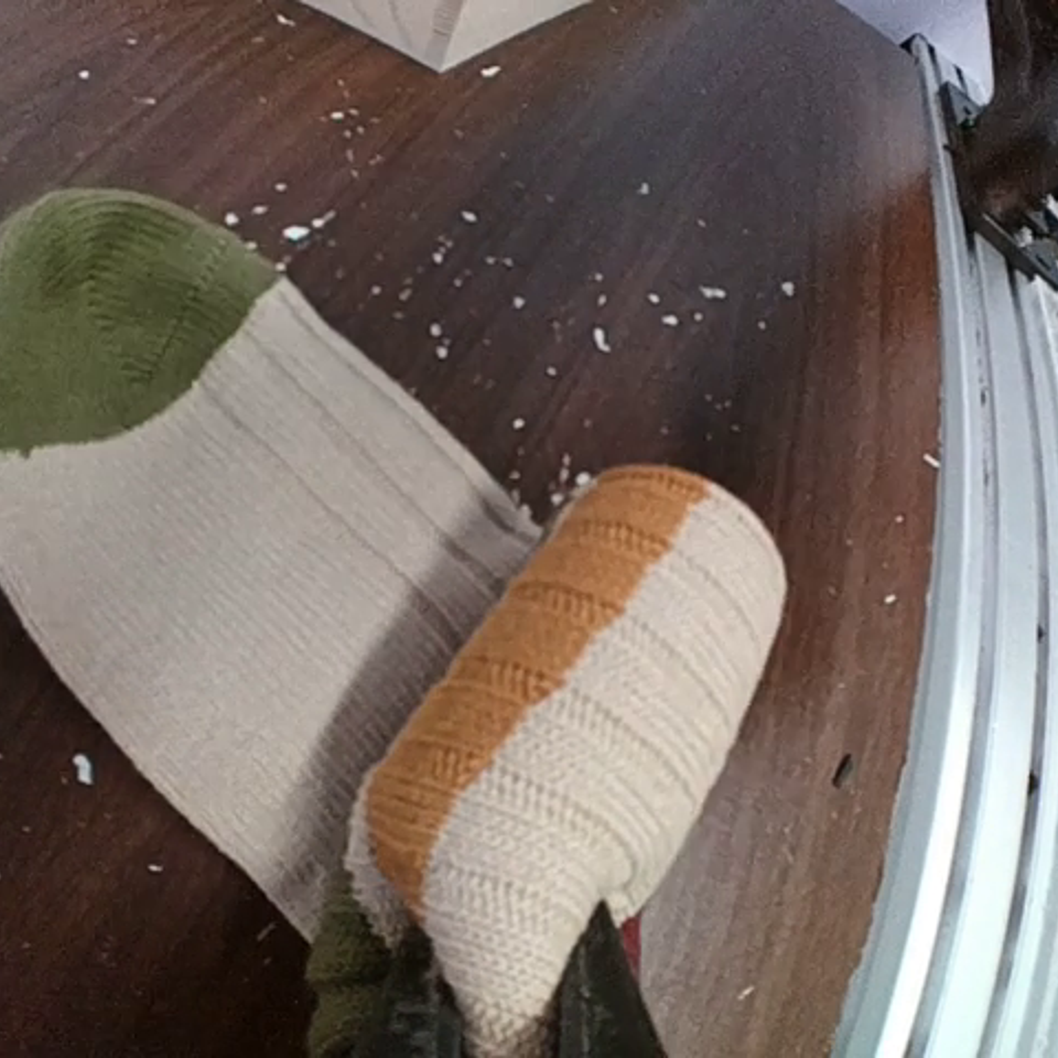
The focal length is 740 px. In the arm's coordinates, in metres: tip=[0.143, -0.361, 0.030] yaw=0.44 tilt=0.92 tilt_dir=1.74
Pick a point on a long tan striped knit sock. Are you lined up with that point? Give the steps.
Long tan striped knit sock: pixel (538, 794)
Spot straight below the gripper: (509, 928)
Gap right in the image ≈ -0.004 m
Gap up in the image ≈ 0.016 m
Image right, in the arm's axes = (cos(yaw), sin(yaw)) = (cos(0.44), sin(0.44)) = (0.905, 0.426)
Image up, in the arm's axes = (-sin(yaw), cos(yaw)) = (-0.426, 0.905)
Move = gap right × image right + gap up × image up = -0.004 × (0.905, 0.426) + 0.016 × (-0.426, 0.905) = (-0.010, 0.013) m
New position = tip + move = (0.143, -0.361) + (-0.010, 0.013) = (0.133, -0.348) m
Length of the move = √((-0.010)² + 0.013²) = 0.016 m
Lined up (within 0.02 m)? 0.016 < 0.02, so yes
